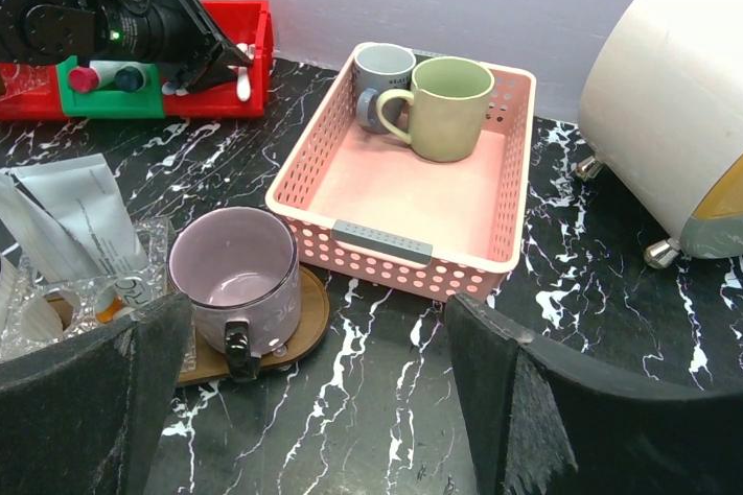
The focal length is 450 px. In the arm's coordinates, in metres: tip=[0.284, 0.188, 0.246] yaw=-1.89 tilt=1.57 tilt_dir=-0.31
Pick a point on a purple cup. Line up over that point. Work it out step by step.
Purple cup: pixel (235, 249)
Spot straight below the gripper: (332, 477)
Offset right in the picture ≈ -0.076 m
Offset up in the picture ≈ 0.149 m
Picture right, in the arm's axes = (cos(yaw), sin(yaw)) = (cos(-1.89), sin(-1.89)) = (-0.314, -0.949)
Picture up, in the arm's axes = (-sin(yaw), cos(yaw)) = (0.949, -0.314)
Move = offset right × picture right + offset up × picture up = -0.076 × (-0.314, -0.949) + 0.149 × (0.949, -0.314) = (0.165, 0.025) m
New position = tip + move = (0.284, 0.188) + (0.165, 0.025) = (0.449, 0.213) m
Length of the move = √(0.165² + 0.025²) = 0.167 m
Lined up before moving (within 0.02 m)? 0.167 ≥ 0.02, so no
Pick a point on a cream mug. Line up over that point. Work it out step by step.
Cream mug: pixel (454, 81)
Spot straight below the gripper: (332, 477)
Offset right in the picture ≈ 0.139 m
Offset up in the picture ≈ 0.391 m
Picture right, in the arm's axes = (cos(yaw), sin(yaw)) = (cos(-1.89), sin(-1.89)) = (-0.314, -0.949)
Picture up, in the arm's axes = (-sin(yaw), cos(yaw)) = (0.949, -0.314)
Move = offset right × picture right + offset up × picture up = 0.139 × (-0.314, -0.949) + 0.391 × (0.949, -0.314) = (0.327, -0.255) m
New position = tip + move = (0.284, 0.188) + (0.327, -0.255) = (0.611, -0.067) m
Length of the move = √(0.327² + (-0.255)²) = 0.415 m
Lined up before moving (within 0.02 m)? 0.415 ≥ 0.02, so no
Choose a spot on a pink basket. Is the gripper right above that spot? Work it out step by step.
Pink basket: pixel (408, 222)
Spot straight below the gripper: (332, 477)
Offset right in the picture ≈ 0.078 m
Offset up in the picture ≈ 0.241 m
Picture right, in the arm's axes = (cos(yaw), sin(yaw)) = (cos(-1.89), sin(-1.89)) = (-0.314, -0.949)
Picture up, in the arm's axes = (-sin(yaw), cos(yaw)) = (0.949, -0.314)
Move = offset right × picture right + offset up × picture up = 0.078 × (-0.314, -0.949) + 0.241 × (0.949, -0.314) = (0.204, -0.150) m
New position = tip + move = (0.284, 0.188) + (0.204, -0.150) = (0.488, 0.038) m
Length of the move = √(0.204² + (-0.150)²) = 0.253 m
Lined up (within 0.02 m)? 0.253 ≥ 0.02, so no
